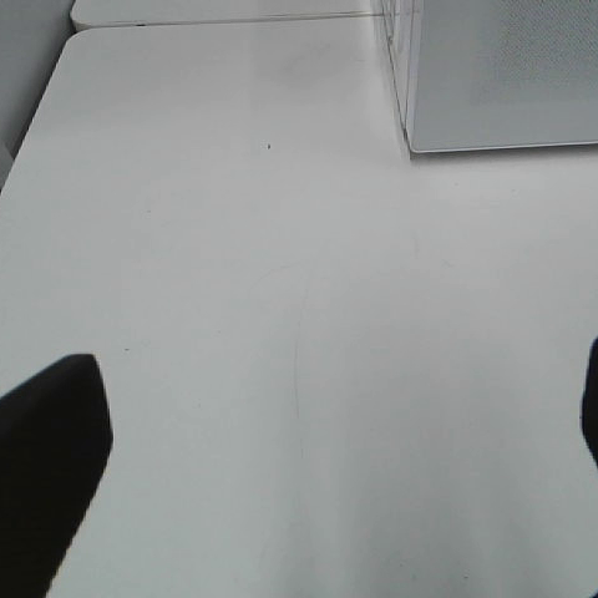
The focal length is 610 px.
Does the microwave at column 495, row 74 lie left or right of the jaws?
right
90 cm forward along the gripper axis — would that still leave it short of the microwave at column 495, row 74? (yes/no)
no
